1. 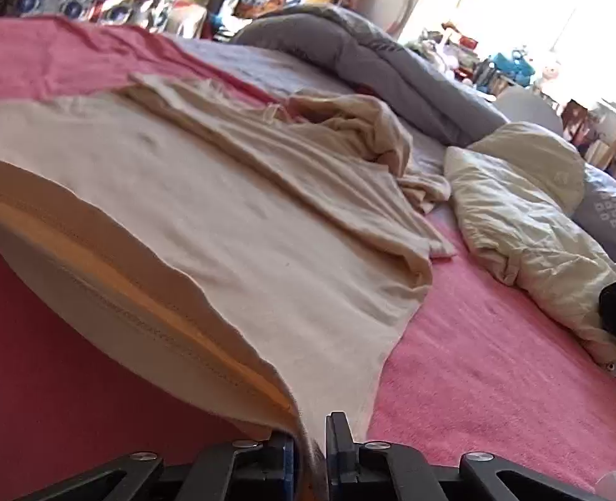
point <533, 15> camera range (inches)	106.0
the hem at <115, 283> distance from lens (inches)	5.5
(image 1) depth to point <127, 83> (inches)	20.7
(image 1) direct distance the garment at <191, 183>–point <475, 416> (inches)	11.0
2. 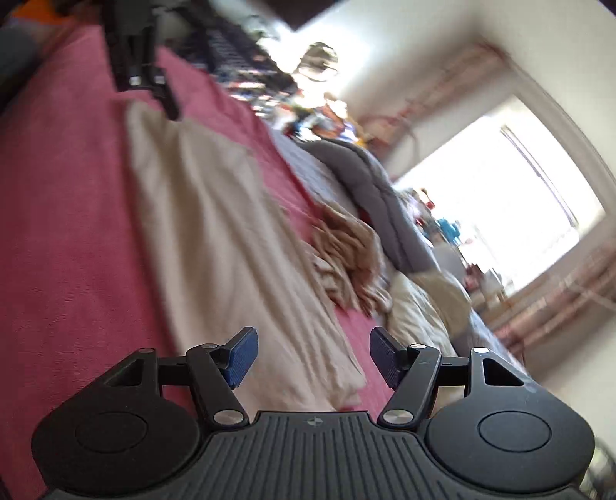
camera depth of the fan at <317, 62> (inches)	53.5
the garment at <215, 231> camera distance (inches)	10.5
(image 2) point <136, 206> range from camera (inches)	7.8
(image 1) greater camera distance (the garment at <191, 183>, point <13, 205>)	garment at <191, 183>
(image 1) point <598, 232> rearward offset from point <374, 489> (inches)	34.4
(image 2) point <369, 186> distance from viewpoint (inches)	45.0
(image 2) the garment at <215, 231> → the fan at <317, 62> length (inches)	61.9
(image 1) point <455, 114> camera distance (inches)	43.6
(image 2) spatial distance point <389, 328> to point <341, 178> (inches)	30.7
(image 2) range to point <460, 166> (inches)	114.4
